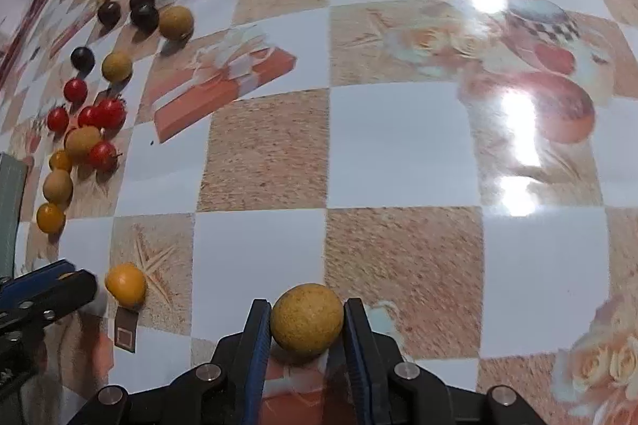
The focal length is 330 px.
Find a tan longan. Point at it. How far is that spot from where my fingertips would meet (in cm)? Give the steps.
Where the fingertips would meet: pixel (308, 318), depth ≈ 12.9 cm
Tan longan: pixel (306, 324), depth ≈ 10.5 cm
Ahead = object depth - fingertip depth = 10.5 - 12.9 = -2.4 cm
Right of the fingertips ≈ -0.1 cm
Down from the fingertips ≈ -0.5 cm
Straight-line distance = sqrt(ahead^2 + right^2 + down^2) = sqrt((-2.4)^2 + (-0.1)^2 + (-0.5)^2) = 2.5 cm
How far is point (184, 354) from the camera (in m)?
0.150
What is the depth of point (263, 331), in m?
0.101
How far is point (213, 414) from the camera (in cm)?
6.4
